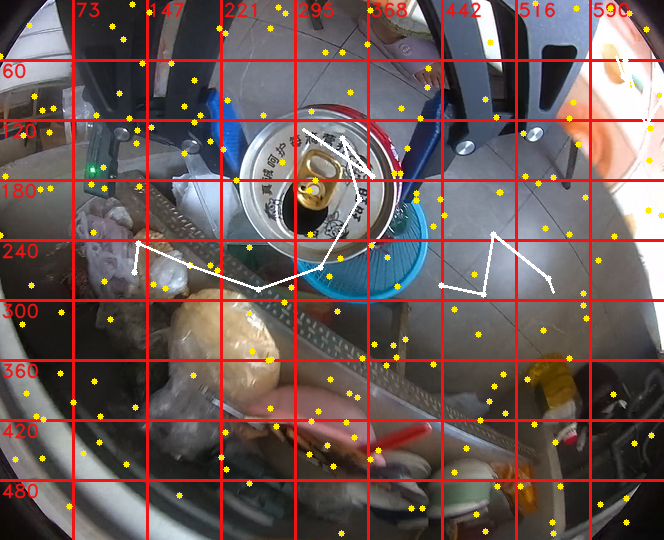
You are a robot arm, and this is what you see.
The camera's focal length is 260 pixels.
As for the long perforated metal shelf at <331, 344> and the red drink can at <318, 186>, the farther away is the long perforated metal shelf.
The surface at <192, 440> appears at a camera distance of 28.7 centimeters.
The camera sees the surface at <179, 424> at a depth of 27.7 centimeters.
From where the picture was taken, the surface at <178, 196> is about 48.4 centimeters away.
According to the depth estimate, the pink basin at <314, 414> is 31.4 centimeters from the camera.
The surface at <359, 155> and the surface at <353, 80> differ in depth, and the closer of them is the surface at <359, 155>.
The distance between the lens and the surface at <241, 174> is 8.9 centimeters.
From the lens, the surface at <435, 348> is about 75.0 centimeters away.
